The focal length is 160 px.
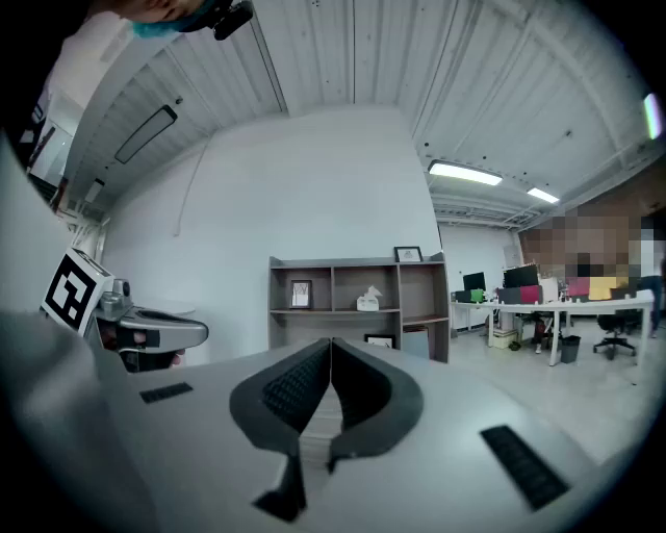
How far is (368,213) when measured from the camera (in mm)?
889

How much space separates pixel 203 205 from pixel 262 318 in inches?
40.78

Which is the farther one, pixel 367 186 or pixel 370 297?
pixel 367 186

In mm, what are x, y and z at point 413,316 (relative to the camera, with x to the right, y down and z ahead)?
(421, 276, 745)

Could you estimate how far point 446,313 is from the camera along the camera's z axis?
0.644m

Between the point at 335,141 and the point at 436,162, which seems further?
the point at 436,162

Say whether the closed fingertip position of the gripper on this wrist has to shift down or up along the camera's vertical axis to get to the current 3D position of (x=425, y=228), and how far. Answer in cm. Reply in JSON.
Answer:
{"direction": "up", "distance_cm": 26.7}

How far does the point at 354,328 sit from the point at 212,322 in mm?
901

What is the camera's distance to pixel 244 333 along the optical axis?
81.8 centimetres

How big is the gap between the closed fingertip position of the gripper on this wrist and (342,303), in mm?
723

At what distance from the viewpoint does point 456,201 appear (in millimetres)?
2506

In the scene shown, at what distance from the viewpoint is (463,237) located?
328.4 centimetres

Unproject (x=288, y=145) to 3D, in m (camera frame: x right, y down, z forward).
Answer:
(-0.354, -0.950, 1.050)

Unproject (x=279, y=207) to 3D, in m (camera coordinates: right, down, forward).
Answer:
(-0.344, -0.362, 0.942)

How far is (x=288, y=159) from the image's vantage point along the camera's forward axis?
1016mm

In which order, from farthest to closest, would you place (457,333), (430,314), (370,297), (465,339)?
1. (457,333)
2. (465,339)
3. (430,314)
4. (370,297)

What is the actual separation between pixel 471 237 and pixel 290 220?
4535mm

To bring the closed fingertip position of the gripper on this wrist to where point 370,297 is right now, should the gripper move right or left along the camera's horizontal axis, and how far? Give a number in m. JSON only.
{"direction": "right", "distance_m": 0.175}

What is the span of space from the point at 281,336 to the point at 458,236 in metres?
4.394

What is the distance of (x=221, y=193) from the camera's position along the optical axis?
1.017 metres

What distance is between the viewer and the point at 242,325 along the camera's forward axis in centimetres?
82.8

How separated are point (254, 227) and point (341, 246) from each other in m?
0.574

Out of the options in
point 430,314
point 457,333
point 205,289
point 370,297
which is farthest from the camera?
point 457,333

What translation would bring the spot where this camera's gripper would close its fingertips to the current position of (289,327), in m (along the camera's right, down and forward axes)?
(-0.229, 0.292, 0.698)

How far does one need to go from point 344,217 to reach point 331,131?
2.678 ft

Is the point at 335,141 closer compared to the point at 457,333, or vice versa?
the point at 335,141

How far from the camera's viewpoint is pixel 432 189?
7.827 ft
